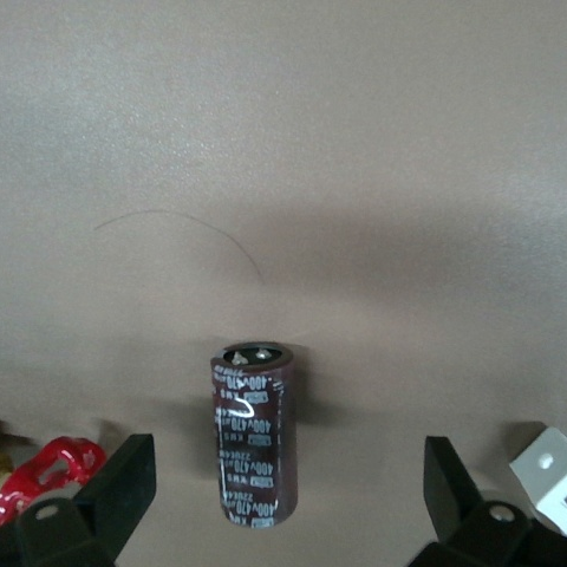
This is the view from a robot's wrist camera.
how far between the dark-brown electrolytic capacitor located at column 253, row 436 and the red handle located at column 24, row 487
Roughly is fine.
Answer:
roughly 74 millimetres
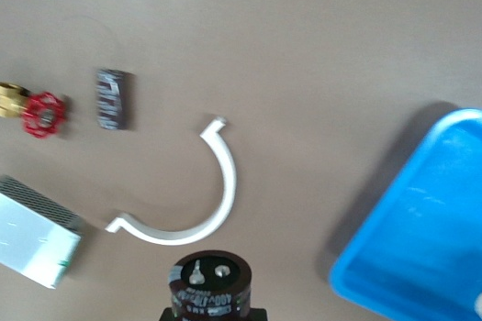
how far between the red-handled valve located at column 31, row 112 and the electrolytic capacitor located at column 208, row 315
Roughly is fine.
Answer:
roughly 350 millimetres
